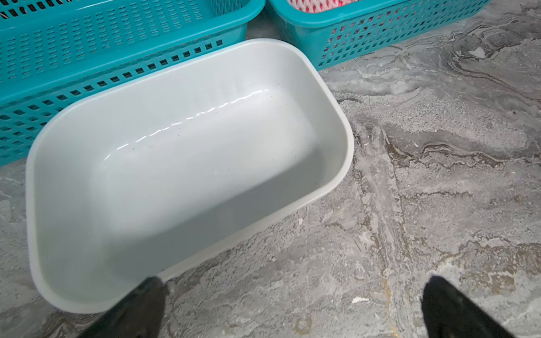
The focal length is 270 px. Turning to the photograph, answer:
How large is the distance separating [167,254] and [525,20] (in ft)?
1.766

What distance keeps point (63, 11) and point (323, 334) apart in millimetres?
479

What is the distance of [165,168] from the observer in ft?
0.938

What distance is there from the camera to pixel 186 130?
299 millimetres

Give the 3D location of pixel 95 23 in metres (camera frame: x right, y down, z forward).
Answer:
(-0.233, -0.185, 0.371)

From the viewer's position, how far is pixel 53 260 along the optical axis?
214 mm

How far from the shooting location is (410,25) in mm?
297

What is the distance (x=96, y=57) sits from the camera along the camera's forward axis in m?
0.212

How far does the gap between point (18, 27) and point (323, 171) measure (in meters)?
0.430

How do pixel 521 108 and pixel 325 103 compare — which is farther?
pixel 521 108

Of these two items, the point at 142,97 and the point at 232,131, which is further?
the point at 232,131

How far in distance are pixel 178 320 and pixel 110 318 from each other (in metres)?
0.178

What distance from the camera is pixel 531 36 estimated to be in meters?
0.326

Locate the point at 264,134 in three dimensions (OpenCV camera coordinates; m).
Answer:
(-0.006, -0.036, 0.293)

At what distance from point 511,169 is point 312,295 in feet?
0.794

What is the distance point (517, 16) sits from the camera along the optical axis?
340mm

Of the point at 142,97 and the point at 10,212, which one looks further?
the point at 10,212

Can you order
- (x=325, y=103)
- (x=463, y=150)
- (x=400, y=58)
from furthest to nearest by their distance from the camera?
(x=400, y=58) → (x=463, y=150) → (x=325, y=103)

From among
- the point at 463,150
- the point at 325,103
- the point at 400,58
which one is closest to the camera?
the point at 325,103

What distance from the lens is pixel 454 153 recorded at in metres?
0.273

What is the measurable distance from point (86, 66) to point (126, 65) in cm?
2.7

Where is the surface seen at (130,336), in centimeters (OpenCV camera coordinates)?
(-4.0, 4.5, 8.7)

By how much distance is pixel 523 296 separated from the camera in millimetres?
223
